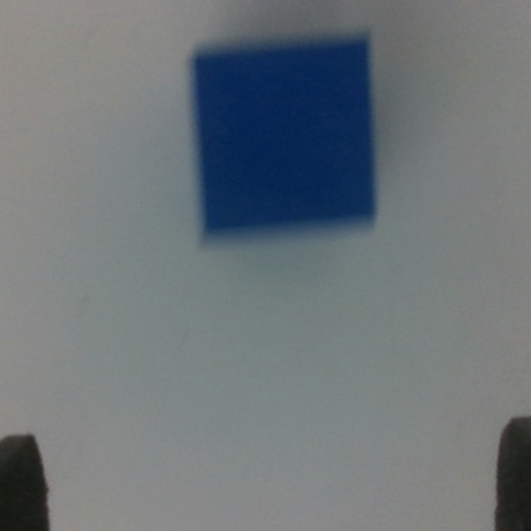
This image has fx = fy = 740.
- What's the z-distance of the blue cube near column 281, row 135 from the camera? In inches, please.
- Along the camera's viewing axis, the blue cube near column 281, row 135 is 7.8 in out.
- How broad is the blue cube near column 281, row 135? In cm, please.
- The blue cube near column 281, row 135 measures 4.7 cm across.
